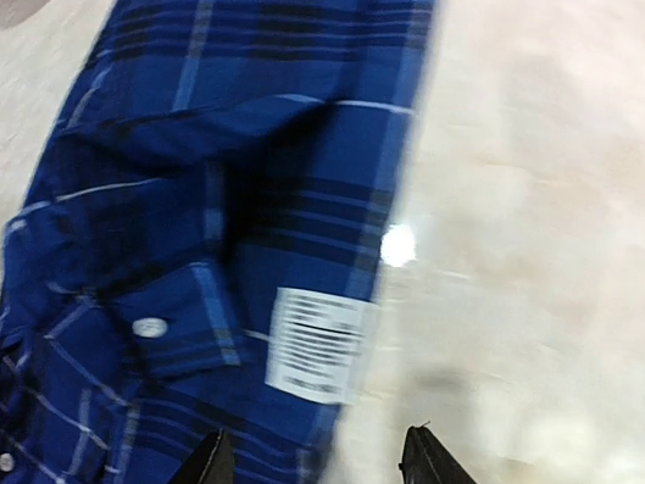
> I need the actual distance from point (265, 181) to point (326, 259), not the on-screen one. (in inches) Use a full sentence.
The straight-line distance between point (265, 181) and point (326, 259) is 2.0 inches.
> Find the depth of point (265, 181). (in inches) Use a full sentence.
The camera sees point (265, 181) at a depth of 8.1 inches.
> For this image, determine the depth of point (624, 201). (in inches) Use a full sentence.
The depth of point (624, 201) is 7.2 inches.
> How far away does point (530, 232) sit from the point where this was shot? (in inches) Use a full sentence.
Point (530, 232) sits 7.6 inches from the camera.
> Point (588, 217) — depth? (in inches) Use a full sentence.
From the viewpoint of this photo, point (588, 217) is 7.3 inches away.
